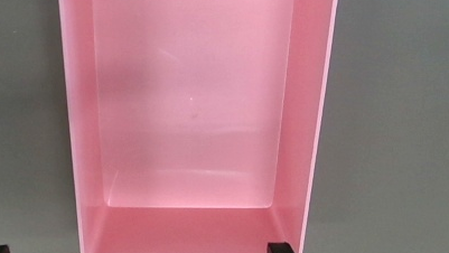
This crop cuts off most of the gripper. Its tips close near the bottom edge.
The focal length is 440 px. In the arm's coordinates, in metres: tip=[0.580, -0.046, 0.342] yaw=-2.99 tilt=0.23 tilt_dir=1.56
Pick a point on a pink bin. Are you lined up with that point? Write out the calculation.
Pink bin: at (196, 65)
Going straight down, the gripper lands at: (166, 42)
Error right in the picture ≈ 0.034 m
Error up in the picture ≈ -0.028 m
Picture right, in the arm's axes = (cos(yaw), sin(yaw)) = (cos(-2.99), sin(-2.99)) = (-0.989, -0.151)
Picture up, in the arm's axes = (-sin(yaw), cos(yaw)) = (0.151, -0.989)
Move = error right × picture right + error up × picture up = 0.034 × (-0.989, -0.151) + (-0.028) × (0.151, -0.989) = (-0.038, 0.023) m
New position = tip + move = (0.580, -0.046) + (-0.038, 0.023) = (0.542, -0.023) m
Distance to move = √((-0.038)² + 0.023²) = 0.044 m
Lined up (within 0.02 m)? 0.044 ≥ 0.02, so no
